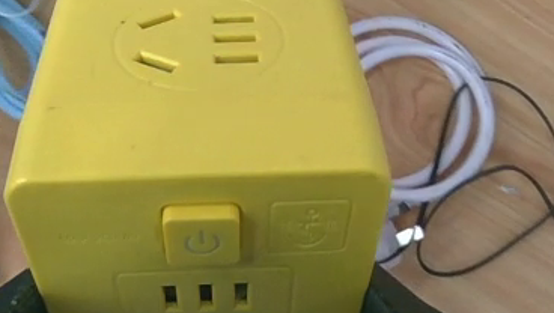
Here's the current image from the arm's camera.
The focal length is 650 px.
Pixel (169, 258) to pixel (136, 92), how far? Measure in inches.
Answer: roughly 1.1 in
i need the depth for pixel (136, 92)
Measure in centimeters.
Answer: roughly 10.3 cm
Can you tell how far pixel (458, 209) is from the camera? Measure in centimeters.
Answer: roughly 34.6 cm
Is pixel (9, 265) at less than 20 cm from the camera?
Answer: nope
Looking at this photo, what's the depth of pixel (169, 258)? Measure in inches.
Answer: roughly 4.0 in
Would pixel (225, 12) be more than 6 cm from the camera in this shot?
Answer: yep
